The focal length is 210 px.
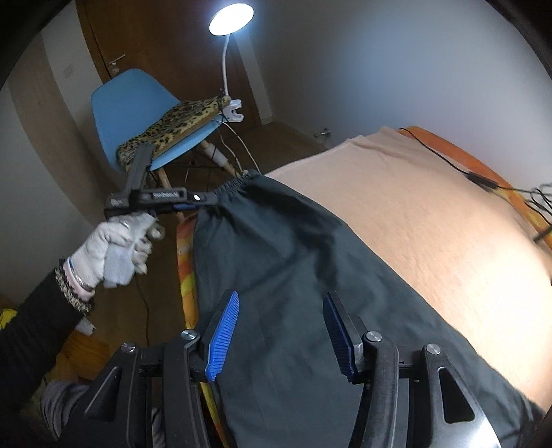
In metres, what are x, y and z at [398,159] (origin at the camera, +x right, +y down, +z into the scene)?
(0.206, -0.134, 0.303)

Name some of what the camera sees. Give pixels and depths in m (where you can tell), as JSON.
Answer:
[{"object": "clip lamp", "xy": [232, 18]}, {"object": "blue chair", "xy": [138, 113], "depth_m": 0.639}, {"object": "black cable", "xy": [476, 177]}, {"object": "peach sheet", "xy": [432, 224], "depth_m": 0.218}]

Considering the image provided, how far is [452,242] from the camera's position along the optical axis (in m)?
0.196

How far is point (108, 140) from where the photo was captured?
1.856 feet

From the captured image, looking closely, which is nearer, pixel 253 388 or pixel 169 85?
pixel 253 388

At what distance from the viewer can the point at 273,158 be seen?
103.1 cm

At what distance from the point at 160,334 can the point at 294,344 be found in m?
0.770

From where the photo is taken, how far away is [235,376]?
0.558ft

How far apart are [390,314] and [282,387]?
0.120 metres

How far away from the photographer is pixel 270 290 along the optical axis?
0.721ft

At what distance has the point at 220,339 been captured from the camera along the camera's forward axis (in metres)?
0.081

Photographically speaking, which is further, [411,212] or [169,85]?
[169,85]

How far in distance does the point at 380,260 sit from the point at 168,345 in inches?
8.31

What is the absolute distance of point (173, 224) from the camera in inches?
41.57

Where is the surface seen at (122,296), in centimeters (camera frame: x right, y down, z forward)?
(-79.9, 30.1, 85.4)

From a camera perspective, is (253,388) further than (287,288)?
No

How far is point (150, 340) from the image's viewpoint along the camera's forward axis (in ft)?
2.267

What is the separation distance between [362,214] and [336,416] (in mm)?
229
